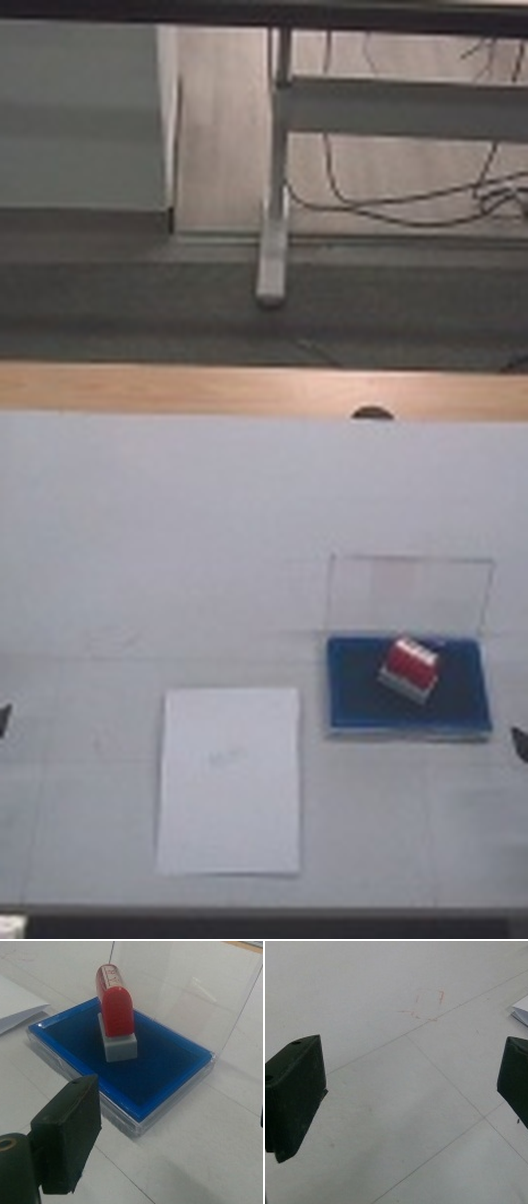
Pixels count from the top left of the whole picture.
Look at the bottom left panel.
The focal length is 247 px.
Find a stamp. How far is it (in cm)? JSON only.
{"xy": [114, 1011], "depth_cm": 15.9}
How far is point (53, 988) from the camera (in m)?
0.285
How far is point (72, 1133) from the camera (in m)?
0.073
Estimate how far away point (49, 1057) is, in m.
0.201
